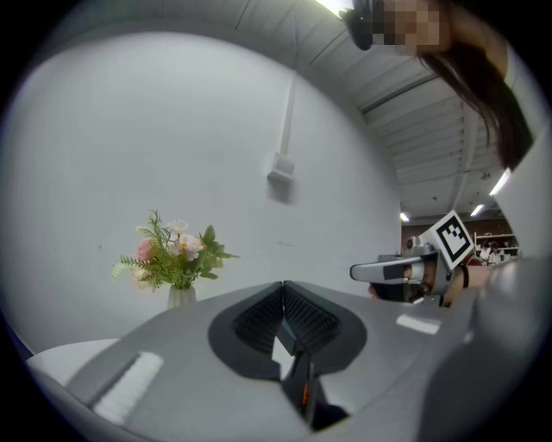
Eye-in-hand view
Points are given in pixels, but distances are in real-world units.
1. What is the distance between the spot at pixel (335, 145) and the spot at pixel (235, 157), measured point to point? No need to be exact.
Best guess: 60 cm.
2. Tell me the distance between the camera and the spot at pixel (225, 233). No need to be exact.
Roughly 36 cm from the viewpoint.
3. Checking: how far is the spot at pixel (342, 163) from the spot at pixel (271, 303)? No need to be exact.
Straight line: 82 cm.
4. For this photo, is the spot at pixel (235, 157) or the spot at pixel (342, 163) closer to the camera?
The spot at pixel (235, 157), I think.
